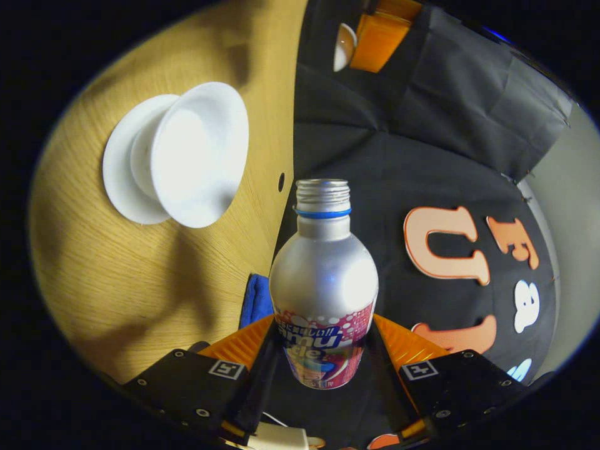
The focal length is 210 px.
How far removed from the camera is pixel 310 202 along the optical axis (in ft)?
0.303

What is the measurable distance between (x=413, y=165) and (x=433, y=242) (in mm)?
364

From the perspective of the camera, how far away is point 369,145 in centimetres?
69.8

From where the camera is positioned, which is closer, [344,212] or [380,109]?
[344,212]

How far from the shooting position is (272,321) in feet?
0.413

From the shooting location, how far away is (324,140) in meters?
0.719

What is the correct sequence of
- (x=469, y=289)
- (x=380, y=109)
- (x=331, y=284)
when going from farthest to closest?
(x=380, y=109)
(x=469, y=289)
(x=331, y=284)

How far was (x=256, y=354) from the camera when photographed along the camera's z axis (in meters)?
0.084

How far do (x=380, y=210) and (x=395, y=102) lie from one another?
48.4cm

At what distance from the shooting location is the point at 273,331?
113mm

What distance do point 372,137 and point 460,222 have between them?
1.643 ft

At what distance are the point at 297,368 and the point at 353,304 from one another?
0.083 metres

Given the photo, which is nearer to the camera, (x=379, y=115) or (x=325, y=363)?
(x=325, y=363)

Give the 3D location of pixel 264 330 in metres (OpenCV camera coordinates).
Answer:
(-0.025, 0.077, 0.112)

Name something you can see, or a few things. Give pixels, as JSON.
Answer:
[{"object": "white saucer", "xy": [116, 172]}, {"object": "teacup", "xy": [199, 156]}, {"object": "silver water bottle", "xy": [324, 281]}]

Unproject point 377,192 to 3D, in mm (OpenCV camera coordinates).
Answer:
(258, -126, 625)

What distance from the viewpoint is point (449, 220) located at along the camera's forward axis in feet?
1.736

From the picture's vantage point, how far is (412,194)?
0.606 metres
